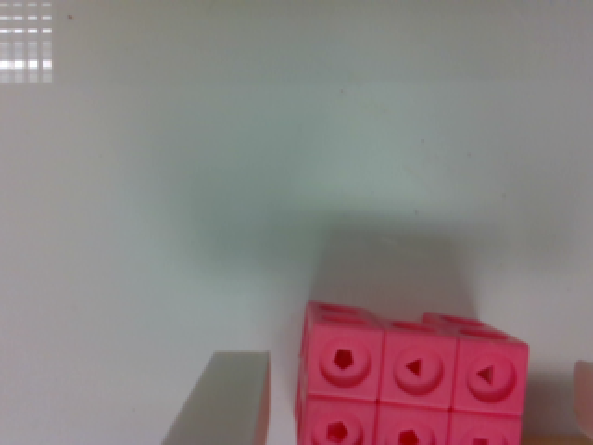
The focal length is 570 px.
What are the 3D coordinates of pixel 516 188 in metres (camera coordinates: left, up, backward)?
(-0.072, 0.011, -0.188)

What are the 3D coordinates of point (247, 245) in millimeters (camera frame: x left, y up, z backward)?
(17, -8, -185)

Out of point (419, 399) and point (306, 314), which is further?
point (306, 314)

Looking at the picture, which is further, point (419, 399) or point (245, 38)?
point (245, 38)

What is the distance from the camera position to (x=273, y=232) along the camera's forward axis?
18.6 centimetres

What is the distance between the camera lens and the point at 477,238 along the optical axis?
188mm

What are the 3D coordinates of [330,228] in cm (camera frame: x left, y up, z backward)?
(-1.1, -0.2, -18.6)

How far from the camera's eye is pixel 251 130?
18.5 cm

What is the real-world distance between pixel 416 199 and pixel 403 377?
2.42 inches

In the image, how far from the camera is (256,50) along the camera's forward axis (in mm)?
185

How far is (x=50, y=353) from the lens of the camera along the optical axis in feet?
0.601

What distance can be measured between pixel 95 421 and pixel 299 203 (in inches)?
3.78

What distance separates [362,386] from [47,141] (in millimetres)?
123

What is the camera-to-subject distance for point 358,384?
0.150 metres

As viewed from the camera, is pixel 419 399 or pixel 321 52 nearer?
pixel 419 399

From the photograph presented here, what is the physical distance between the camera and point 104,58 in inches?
7.21

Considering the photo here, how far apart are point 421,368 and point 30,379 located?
0.123 m

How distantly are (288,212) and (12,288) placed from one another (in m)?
0.091

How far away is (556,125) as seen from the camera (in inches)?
7.43

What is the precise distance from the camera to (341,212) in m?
0.186

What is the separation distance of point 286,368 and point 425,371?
5.1 cm
